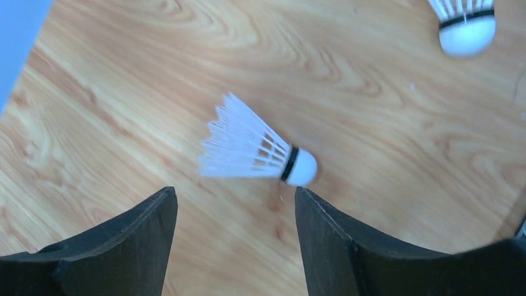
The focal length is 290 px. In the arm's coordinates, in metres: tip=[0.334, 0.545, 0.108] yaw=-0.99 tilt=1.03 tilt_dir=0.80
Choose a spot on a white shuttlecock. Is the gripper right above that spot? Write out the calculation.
White shuttlecock: at (467, 27)
Where the gripper would land: (264, 195)
Error right in the picture: about 0.131 m
Error up in the picture: about 0.097 m
Picture right, in the arm's axes = (cos(yaw), sin(yaw)) = (cos(-0.99), sin(-0.99)) = (0.549, -0.836)
Picture up, in the arm's axes = (-sin(yaw), cos(yaw)) = (0.836, 0.549)
Move = error right * picture right + error up * picture up = 0.131 * (0.549, -0.836) + 0.097 * (0.836, 0.549) = (0.153, -0.056) m
Goal = tip + move = (0.334, 0.545) + (0.153, -0.056) = (0.487, 0.489) m
Length of the move = sqrt(0.153^2 + (-0.056)^2) = 0.163 m
Lined up (within 0.02 m)? 0.163 >= 0.02, so no
